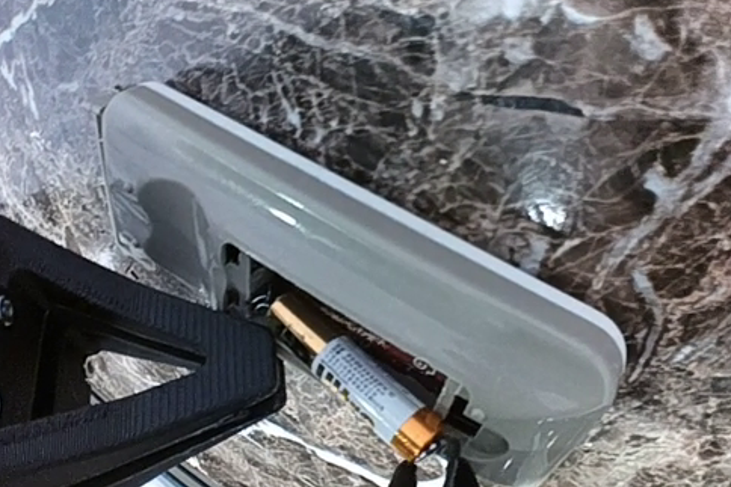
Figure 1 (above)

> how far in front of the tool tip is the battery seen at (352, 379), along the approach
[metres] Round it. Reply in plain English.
Depth-wise, along the approach, the battery seen at (352, 379) lies in front of the fingers by 0.01 meters.
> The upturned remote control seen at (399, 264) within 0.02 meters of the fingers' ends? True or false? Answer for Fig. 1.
false
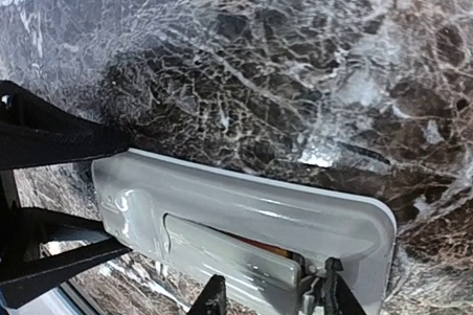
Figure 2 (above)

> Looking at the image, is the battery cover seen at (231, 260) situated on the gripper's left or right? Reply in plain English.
To center on the battery cover seen at (231, 260), the arm must translate left.
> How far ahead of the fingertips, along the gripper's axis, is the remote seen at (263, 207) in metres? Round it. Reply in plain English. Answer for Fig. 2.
Along where the gripper points, the separation between its tips and the remote seen at (263, 207) is 0.02 meters.
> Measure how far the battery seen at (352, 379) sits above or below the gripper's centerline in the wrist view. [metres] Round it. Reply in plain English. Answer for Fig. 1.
The up/down offset of the battery seen at (352, 379) from the tool axis, in the end effector's frame, is 0.02 meters up.
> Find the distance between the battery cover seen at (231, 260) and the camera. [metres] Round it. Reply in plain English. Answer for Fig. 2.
Measured from the camera, the battery cover seen at (231, 260) is 0.11 meters away.
